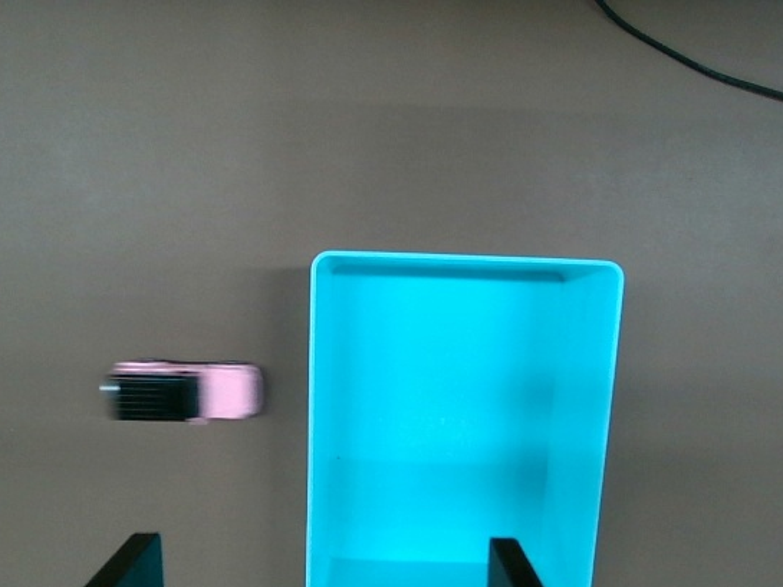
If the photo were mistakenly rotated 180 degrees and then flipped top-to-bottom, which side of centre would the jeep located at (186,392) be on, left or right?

right

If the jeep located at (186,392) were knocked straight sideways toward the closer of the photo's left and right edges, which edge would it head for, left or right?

left

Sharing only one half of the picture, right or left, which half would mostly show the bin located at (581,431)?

right

